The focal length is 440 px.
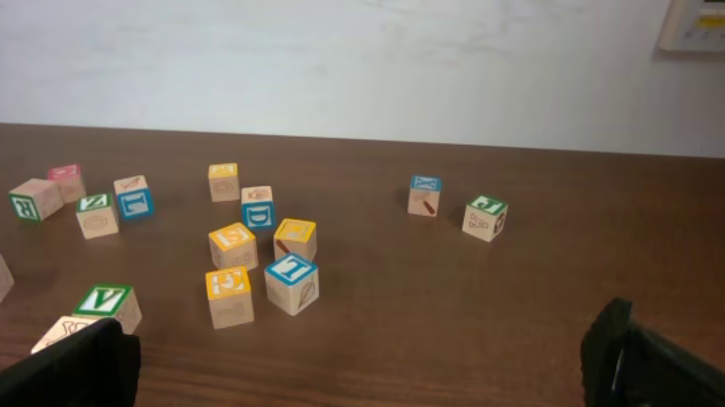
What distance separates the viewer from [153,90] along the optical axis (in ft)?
1.995

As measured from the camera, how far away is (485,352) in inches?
12.37

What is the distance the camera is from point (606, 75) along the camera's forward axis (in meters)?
0.570

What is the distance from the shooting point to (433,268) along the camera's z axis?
392 mm

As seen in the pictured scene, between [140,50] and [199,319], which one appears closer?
[199,319]

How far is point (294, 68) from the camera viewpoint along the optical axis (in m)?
0.583

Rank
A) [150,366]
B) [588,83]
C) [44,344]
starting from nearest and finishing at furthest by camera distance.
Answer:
[44,344] < [150,366] < [588,83]

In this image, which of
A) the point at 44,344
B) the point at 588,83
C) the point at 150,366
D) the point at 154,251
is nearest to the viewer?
the point at 44,344

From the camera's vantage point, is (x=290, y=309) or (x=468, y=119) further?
(x=468, y=119)

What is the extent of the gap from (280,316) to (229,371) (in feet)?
0.188

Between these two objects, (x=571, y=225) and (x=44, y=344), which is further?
(x=571, y=225)

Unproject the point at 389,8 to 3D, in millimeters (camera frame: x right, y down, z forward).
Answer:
(33, -244, 538)

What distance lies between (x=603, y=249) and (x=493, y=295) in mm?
139

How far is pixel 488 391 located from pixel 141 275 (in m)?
0.288

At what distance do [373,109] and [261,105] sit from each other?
6.26 inches

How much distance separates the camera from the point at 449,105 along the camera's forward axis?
601 millimetres

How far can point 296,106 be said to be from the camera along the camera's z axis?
2.006 ft

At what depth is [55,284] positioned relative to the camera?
351mm

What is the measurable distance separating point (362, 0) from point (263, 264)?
353 millimetres

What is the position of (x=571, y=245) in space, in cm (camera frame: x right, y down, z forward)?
(20.0, 4.0, 42.9)

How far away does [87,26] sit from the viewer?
56.3 cm

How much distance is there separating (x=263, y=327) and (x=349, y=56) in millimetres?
383

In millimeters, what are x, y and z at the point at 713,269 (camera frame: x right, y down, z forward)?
(315, 59, 407)
